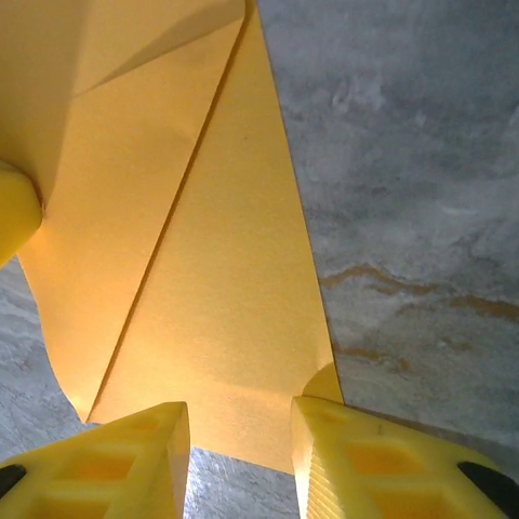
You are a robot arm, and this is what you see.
The fingertips will meet the orange-yellow paper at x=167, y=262 after a gripper-frame move of 0.017 meters left, 0.030 meters up and 0.018 meters forward.
